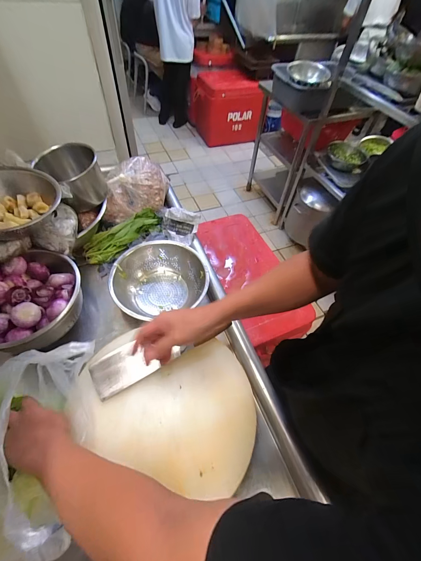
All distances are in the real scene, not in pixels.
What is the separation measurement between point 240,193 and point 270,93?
2.594 ft

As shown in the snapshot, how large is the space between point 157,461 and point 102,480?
19.5 cm

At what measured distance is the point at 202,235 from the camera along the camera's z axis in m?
1.23

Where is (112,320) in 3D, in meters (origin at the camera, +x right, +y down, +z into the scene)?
(-0.265, 0.106, 0.691)

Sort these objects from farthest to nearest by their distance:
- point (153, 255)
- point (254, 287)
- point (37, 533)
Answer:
point (153, 255) > point (254, 287) > point (37, 533)

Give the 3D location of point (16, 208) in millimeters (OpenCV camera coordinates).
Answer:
(-471, -176, 622)

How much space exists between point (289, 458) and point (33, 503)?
449mm

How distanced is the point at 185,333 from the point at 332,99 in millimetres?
1574

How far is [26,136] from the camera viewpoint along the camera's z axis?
1106 millimetres

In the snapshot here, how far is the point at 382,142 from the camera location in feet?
5.18

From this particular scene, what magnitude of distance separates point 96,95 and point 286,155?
4.784 ft

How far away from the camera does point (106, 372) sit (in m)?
0.53

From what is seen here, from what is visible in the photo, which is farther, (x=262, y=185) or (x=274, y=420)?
(x=262, y=185)

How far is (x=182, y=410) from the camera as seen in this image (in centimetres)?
50.8

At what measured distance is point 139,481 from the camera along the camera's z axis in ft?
0.92

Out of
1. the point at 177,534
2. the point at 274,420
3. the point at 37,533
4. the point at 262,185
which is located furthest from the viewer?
the point at 262,185

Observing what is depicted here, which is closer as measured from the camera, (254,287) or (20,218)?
(254,287)

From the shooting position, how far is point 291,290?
0.46 metres

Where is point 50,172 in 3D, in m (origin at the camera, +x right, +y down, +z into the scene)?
(-0.451, -0.306, 0.724)

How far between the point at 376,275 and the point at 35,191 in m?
0.75

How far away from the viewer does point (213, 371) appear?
55.8 centimetres

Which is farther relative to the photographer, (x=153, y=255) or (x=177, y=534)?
(x=153, y=255)

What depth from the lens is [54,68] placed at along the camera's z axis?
0.87m
